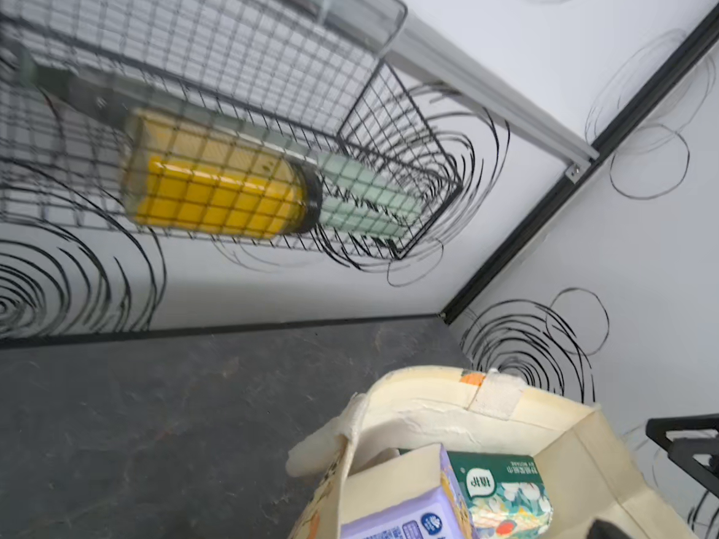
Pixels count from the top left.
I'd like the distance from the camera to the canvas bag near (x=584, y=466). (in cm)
About 32.7 centimeters
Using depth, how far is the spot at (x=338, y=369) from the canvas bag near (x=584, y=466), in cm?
About 38.9 centimeters
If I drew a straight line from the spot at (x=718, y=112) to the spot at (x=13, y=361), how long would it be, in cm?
About 96.4 centimeters
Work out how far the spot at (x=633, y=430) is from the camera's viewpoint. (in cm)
About 65.6 centimeters
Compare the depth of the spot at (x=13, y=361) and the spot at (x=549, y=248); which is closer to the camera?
The spot at (x=13, y=361)
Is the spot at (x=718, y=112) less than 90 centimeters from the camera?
Yes
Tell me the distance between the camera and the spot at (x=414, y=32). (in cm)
About 38.8 centimeters
